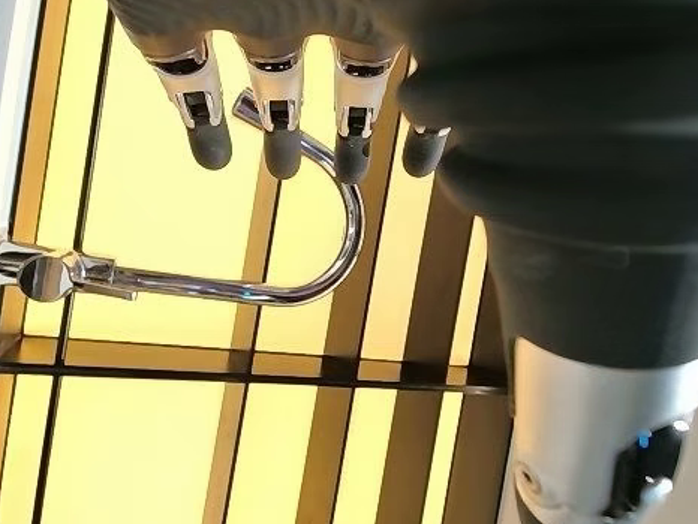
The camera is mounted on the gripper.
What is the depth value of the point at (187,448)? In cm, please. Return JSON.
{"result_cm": 76.3}
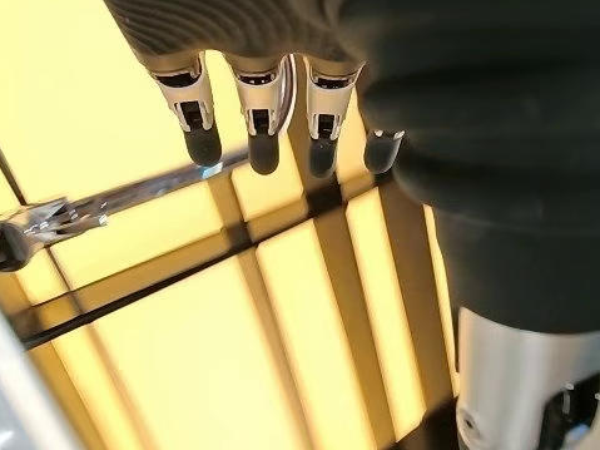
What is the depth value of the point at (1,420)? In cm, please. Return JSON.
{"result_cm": 34.9}
